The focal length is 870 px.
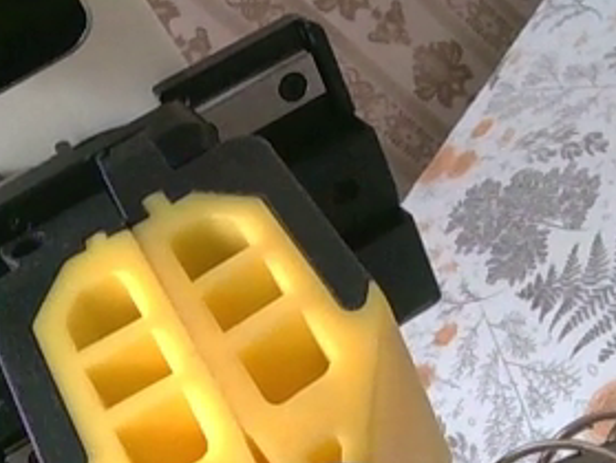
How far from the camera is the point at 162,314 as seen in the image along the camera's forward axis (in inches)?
4.82

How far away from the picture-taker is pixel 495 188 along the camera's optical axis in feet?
2.279

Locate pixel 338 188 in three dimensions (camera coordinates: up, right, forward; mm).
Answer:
(9, 6, 175)

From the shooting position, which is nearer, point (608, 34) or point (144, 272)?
point (144, 272)

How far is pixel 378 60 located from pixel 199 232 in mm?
735

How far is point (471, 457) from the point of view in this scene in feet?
1.763

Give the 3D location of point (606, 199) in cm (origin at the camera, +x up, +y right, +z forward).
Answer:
(2.2, 19.9, 58.3)

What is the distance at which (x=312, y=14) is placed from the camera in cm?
81.0

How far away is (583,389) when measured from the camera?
1.636ft

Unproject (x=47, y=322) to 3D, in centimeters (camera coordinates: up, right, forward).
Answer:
(-1.3, -3.8, 12.6)

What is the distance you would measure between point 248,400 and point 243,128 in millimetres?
72

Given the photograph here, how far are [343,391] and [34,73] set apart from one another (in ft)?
0.246

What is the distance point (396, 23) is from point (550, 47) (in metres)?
0.157

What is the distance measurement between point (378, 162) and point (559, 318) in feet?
1.337

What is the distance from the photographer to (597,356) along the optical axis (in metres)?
0.506

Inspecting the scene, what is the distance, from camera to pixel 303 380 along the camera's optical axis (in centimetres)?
11.8

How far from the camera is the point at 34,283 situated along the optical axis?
0.133m

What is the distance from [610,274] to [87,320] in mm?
464

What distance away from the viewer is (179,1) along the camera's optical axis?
2.511 feet
